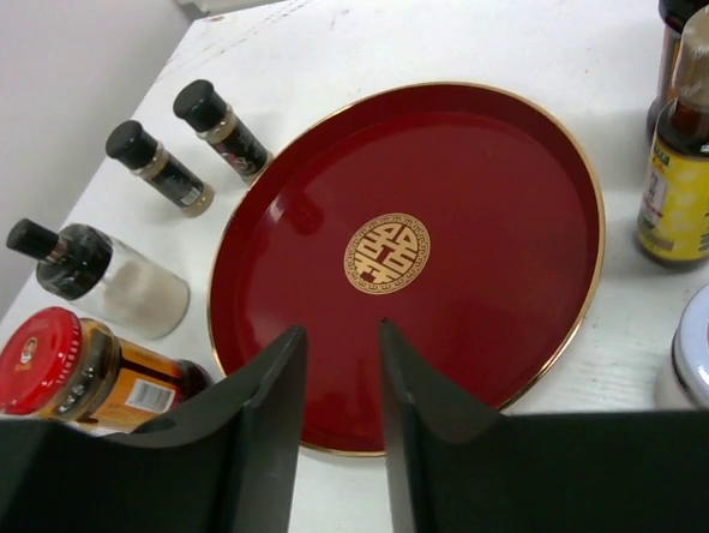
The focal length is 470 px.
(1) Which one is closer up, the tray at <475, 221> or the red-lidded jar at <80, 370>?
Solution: red-lidded jar
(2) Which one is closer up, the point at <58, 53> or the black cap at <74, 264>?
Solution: black cap at <74, 264>
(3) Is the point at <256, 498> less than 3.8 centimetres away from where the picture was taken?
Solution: No.
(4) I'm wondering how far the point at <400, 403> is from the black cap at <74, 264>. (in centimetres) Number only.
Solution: 34.5
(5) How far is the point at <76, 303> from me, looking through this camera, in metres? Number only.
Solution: 0.366
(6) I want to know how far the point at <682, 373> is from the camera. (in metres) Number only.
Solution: 0.177
